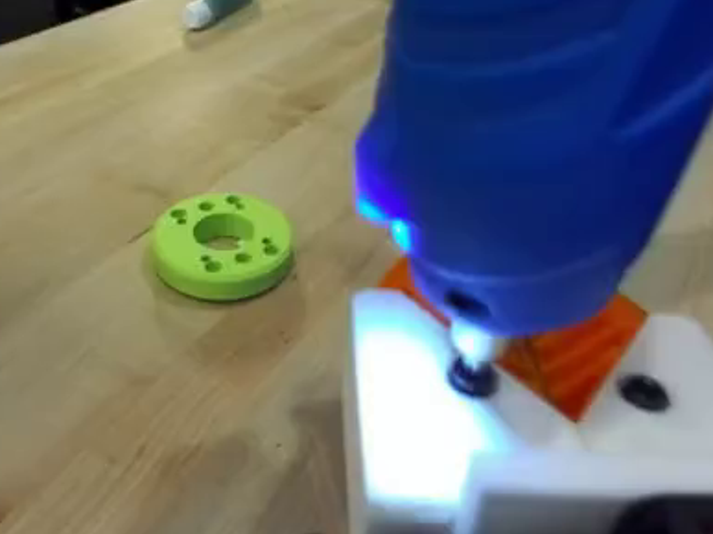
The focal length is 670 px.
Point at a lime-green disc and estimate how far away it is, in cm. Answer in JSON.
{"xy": [222, 232], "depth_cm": 43.9}
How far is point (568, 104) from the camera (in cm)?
9.3
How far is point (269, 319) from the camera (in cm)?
39.1
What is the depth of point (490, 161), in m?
0.10
